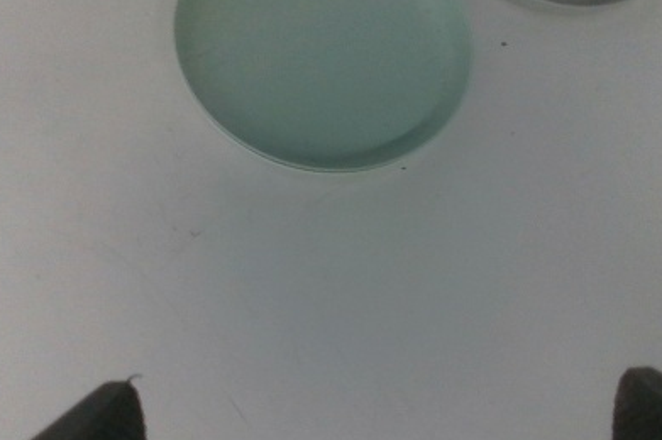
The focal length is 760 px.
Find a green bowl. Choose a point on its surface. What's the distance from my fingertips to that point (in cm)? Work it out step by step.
Where the fingertips would meet: pixel (386, 423), depth ≈ 11.9 cm
Green bowl: pixel (322, 33), depth ≈ 49.0 cm
Ahead = object depth - fingertip depth = 49.0 - 11.9 = 37.1 cm
Right of the fingertips ≈ -2.9 cm
Down from the fingertips ≈ -16.1 cm
Distance = sqrt(ahead^2 + right^2 + down^2) = sqrt(37.1^2 + (-2.9)^2 + (-16.1)^2) = 40.5 cm
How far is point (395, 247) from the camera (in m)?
0.443
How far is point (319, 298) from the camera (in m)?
0.425
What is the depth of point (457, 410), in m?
0.415
